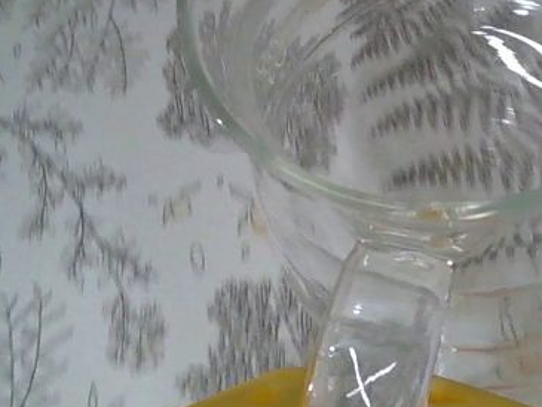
(1) What's the depth to the point at (66, 386)?
Solution: Measured from the camera, the point at (66, 386) is 16.5 centimetres away.
(2) Depth to the point at (266, 195), please.
Solution: The point at (266, 195) is at a depth of 17.1 centimetres.
(3) between the point at (6, 94) and the point at (214, 406) which is further from camera
Solution: Of the point at (6, 94) and the point at (214, 406), the more distant from the viewpoint is the point at (6, 94).
(4) Which is nearer to us in this shot, the point at (273, 46) or the point at (321, 385)?
Solution: From the camera's viewpoint, the closer of the point at (273, 46) and the point at (321, 385) is the point at (321, 385).
(5) please estimate depth for the point at (82, 314)
Solution: Along the camera's viewing axis, the point at (82, 314) is 17.2 centimetres out.
